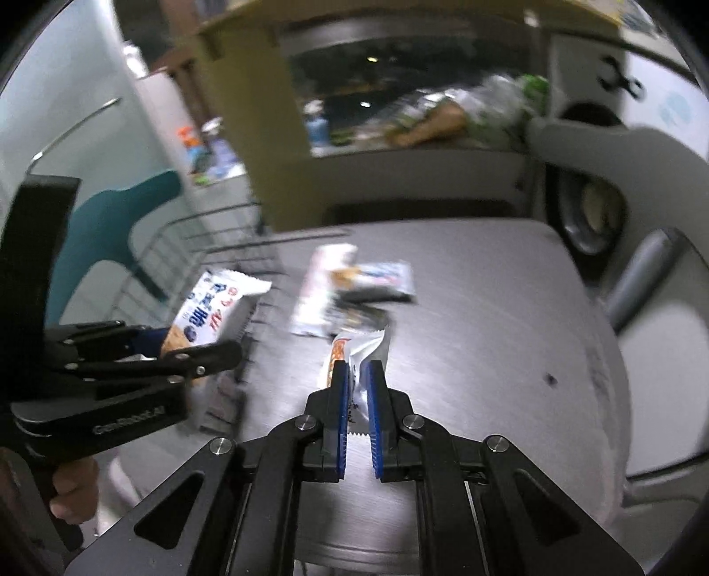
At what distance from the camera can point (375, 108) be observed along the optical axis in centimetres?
81.3

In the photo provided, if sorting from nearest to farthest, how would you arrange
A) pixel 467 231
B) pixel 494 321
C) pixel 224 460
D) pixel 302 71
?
pixel 224 460 < pixel 494 321 < pixel 467 231 < pixel 302 71

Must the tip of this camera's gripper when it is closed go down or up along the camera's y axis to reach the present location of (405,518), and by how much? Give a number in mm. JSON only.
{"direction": "down", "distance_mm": 167}

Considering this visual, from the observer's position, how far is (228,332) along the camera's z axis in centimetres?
16.4

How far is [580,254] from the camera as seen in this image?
508 mm

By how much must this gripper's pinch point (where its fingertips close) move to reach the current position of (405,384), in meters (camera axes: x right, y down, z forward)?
(0.054, 0.053, 0.142)

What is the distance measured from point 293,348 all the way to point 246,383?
0.07m

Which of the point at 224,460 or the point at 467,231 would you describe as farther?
the point at 467,231

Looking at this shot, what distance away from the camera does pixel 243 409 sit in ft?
0.94

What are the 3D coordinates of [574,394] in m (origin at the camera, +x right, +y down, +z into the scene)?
(0.244, 0.106, 0.213)

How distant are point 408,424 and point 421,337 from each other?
227 mm

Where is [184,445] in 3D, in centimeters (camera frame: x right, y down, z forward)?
(-21.4, 18.8, 26.2)

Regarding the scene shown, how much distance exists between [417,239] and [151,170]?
3.386 ft

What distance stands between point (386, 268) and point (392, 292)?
35 mm

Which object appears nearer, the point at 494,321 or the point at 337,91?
the point at 494,321

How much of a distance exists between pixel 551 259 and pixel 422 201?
0.67 metres

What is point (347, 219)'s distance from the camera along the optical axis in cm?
102.2

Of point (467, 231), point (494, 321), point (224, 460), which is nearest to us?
point (224, 460)

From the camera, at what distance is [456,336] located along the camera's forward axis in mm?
291

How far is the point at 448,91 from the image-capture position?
2.321ft

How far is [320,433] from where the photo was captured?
3.13 inches

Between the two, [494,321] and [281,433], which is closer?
[281,433]

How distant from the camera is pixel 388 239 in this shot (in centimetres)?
40.2

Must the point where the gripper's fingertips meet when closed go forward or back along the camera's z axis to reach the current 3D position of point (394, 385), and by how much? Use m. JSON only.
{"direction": "forward", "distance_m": 0.144}

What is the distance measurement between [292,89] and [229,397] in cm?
82.1

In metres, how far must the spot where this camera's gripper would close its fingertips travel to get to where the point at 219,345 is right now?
0.08

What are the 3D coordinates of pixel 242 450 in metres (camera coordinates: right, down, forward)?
(-0.034, 0.047, 0.071)
